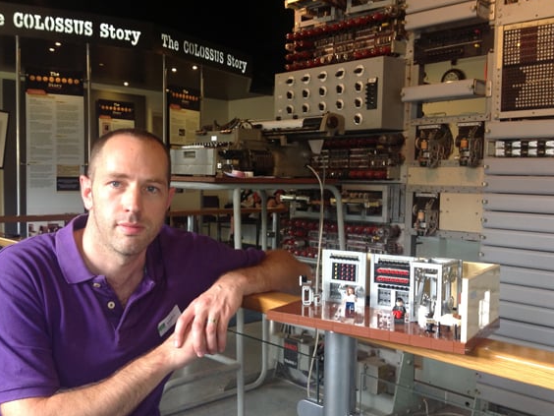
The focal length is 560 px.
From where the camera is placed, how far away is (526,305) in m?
3.27

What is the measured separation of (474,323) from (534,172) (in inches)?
98.7

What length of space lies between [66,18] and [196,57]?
5.52 ft

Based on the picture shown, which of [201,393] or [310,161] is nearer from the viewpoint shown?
[201,393]

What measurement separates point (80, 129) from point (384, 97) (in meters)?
4.30

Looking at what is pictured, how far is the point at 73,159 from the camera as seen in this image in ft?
22.6

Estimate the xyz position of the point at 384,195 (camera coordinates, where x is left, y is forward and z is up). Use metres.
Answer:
(-0.76, 3.96, 0.09)

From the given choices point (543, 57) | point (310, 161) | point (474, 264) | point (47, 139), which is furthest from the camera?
point (47, 139)

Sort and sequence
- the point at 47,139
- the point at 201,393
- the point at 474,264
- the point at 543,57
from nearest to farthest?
the point at 474,264 < the point at 201,393 < the point at 543,57 < the point at 47,139

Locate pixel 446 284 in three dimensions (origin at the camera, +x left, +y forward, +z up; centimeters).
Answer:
(-33, 110, -15)

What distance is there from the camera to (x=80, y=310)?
53.3 inches

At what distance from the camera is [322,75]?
13.6ft

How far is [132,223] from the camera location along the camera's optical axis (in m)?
1.40

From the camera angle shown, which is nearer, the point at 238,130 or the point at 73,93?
the point at 238,130

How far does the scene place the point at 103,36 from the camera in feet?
19.8

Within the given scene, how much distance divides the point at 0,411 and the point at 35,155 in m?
5.90

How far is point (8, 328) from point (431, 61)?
335 cm

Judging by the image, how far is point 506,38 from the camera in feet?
11.2

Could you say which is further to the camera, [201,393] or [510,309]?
[510,309]

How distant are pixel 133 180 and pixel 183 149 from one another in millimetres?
1957

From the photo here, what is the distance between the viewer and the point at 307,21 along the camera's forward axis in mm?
4595

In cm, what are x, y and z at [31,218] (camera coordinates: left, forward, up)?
(182, 409, -8)

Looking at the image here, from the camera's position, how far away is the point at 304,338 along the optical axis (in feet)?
9.55
